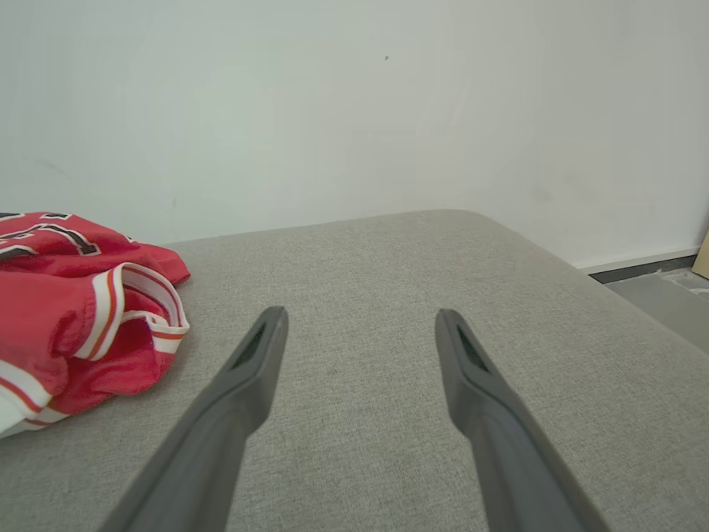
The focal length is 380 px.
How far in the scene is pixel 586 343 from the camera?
26.9 centimetres

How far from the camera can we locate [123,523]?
54 millimetres

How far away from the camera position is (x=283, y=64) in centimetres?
56.4

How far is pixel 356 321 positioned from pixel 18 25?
593 millimetres

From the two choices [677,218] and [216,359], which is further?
[677,218]

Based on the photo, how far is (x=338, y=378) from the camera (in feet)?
0.786

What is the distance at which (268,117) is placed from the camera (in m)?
0.596

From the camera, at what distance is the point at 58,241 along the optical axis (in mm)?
235

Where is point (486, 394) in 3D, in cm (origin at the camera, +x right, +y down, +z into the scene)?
(2.7, 2.6, 7.7)

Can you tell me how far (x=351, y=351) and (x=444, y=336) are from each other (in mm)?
172

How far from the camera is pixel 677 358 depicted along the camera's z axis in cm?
25.7

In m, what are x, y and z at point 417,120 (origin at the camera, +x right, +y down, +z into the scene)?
(0.108, -0.251, 0.650)

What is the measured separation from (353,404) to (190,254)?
26.7 centimetres

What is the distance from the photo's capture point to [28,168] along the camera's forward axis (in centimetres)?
55.3

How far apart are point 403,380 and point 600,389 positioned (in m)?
0.124

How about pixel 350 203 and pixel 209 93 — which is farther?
pixel 350 203

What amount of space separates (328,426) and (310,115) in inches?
20.42

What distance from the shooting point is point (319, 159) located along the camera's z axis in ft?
2.112

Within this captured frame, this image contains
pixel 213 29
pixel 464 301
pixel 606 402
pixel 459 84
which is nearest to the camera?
pixel 606 402

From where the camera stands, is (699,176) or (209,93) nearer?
(209,93)

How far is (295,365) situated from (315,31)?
511 mm

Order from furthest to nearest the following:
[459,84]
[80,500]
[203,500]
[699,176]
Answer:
[699,176], [459,84], [80,500], [203,500]

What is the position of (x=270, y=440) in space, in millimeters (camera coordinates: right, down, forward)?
(-46, 94, 206)
